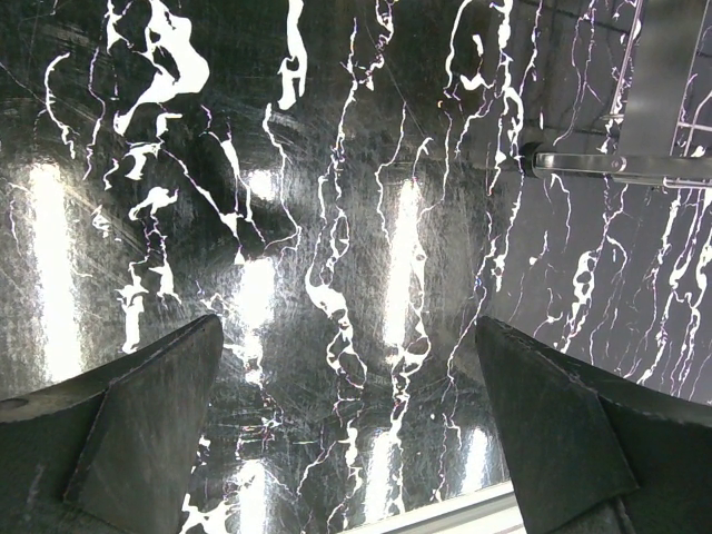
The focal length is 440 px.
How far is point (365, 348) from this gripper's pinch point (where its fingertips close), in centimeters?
12.5

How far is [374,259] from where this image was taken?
256mm

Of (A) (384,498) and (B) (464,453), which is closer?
(A) (384,498)

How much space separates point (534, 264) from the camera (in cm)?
31.4

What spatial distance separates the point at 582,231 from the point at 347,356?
0.669 ft

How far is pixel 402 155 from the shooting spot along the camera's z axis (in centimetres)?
24.5

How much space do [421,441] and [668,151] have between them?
9.30 inches

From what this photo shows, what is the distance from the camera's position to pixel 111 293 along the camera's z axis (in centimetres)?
20.1

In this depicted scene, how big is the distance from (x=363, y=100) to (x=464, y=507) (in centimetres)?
32.5

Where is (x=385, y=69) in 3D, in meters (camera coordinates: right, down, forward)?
(0.015, -0.106, 0.228)

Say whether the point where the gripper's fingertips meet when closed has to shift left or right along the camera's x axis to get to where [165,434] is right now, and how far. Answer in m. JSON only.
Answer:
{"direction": "left", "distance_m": 0.044}

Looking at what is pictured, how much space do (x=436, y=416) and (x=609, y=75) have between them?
0.268 metres

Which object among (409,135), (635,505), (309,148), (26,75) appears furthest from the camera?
(409,135)

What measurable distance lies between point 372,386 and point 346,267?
8.4 centimetres

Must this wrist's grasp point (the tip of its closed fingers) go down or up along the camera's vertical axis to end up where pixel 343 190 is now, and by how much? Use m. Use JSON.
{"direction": "up", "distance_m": 0.063}

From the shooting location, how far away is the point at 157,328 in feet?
0.701

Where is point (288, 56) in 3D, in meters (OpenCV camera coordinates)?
(-0.033, -0.103, 0.206)

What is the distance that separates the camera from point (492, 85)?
0.258 meters

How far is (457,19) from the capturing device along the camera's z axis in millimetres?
238

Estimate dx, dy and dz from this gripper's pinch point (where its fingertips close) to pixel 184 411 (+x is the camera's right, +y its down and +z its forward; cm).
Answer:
(-4.4, 1.8, -3.4)

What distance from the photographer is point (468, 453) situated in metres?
0.339

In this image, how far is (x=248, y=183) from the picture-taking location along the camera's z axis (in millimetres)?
214

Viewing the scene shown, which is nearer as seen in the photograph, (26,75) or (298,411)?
(26,75)

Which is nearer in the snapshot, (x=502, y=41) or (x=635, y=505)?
(x=635, y=505)

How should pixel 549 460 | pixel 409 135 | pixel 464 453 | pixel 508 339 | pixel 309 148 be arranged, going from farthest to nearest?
pixel 464 453 > pixel 409 135 > pixel 309 148 > pixel 508 339 > pixel 549 460

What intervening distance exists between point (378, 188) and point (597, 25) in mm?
188

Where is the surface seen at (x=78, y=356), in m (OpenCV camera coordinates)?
(-0.131, 0.040, 0.202)
